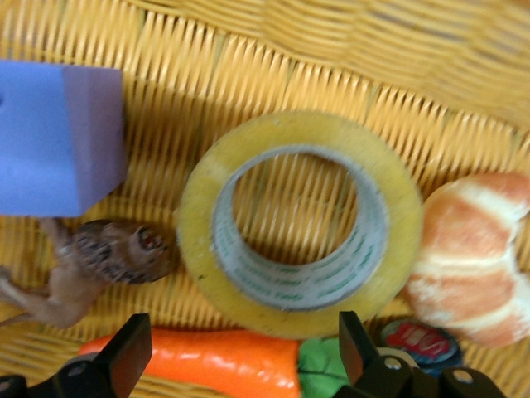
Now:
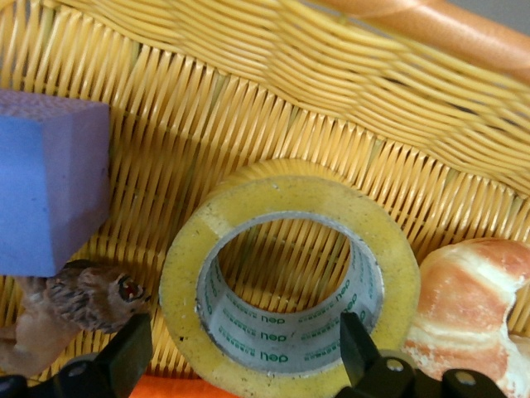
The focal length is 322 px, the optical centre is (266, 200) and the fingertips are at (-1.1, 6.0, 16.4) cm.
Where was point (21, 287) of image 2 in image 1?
[52, 241]
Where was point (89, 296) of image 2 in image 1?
[112, 247]
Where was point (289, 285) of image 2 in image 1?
[298, 239]
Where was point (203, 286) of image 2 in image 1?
[217, 226]
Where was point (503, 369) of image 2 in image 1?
[510, 294]
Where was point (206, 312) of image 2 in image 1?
[222, 252]
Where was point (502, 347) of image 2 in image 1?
[506, 272]
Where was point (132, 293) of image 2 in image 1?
[151, 243]
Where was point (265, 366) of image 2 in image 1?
[280, 304]
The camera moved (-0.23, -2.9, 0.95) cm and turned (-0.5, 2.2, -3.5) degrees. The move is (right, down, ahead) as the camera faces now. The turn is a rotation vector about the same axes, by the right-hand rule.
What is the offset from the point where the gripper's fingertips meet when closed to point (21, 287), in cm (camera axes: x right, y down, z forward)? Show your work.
Same point in image 1: (52, 241)
Lens distortion: small
With the camera's turn undone = (52, 241) rotated by (0.5, -2.2, 3.5) degrees = (32, 225)
Shift in y = 225 - 287 = -62 px
Pixels from centre = 225 - 200 = 25 px
Depth = (focal length × move down - pixels from centre × move ahead) / shift = (322 × (-2.9) - 25 × 0.95) / (-62) = (-933.8 - 23.75) / (-62) = -957.55 / (-62) = 15.4 cm
Right of the camera ≈ -11.9 cm
Down from the camera ≈ 4.2 cm
Offset = (right, down, depth) - fingertips = (-11.9, 4.2, 15.4) - (-1.1, 6.0, 16.4) = (-10.8, -1.8, -1.0) cm
Between the fingers? no
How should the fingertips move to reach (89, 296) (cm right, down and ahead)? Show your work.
Same point in image 1: (112, 247)
Lens distortion: small
With the camera's turn undone = (112, 247) rotated by (0.5, -2.2, 3.5) degrees = (94, 235)
Shift in y = 235 - 296 = -61 px
Pixels from centre = 235 - 200 = 35 px
Depth = (focal length × move down - pixels from centre × move ahead) / shift = (322 × (-2.9) - 35 × 0.95) / (-61) = (-933.8 - 33.25) / (-61) = -967.05 / (-61) = 15.9 cm
Right of the camera ≈ -8.9 cm
Down from the camera ≈ 4.8 cm
Offset = (right, down, depth) - fingertips = (-8.9, 4.8, 15.9) - (-1.1, 6.0, 16.4) = (-7.8, -1.2, -0.5) cm
Between the fingers? no
